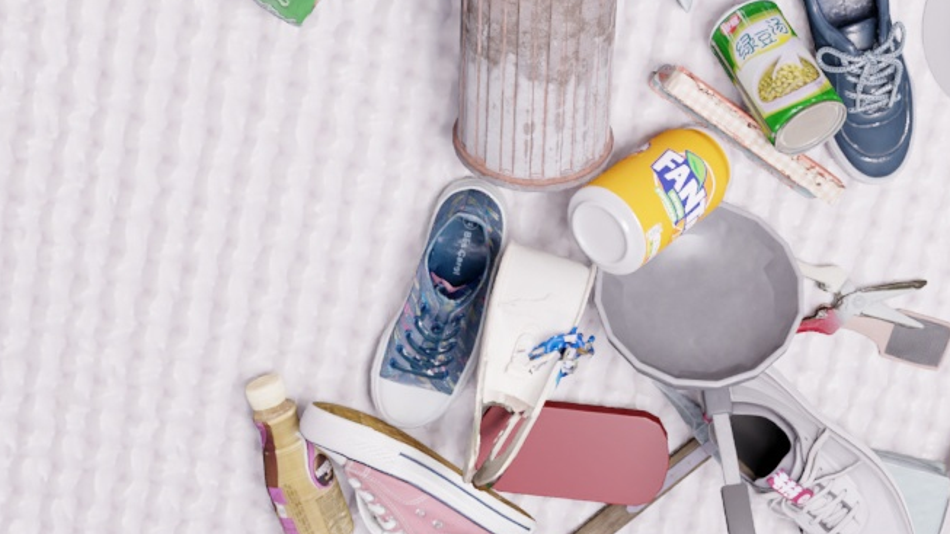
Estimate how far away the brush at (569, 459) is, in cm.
120.0
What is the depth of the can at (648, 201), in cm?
110.1
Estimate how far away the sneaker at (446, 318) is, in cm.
114.4
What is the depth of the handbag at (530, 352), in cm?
108.7
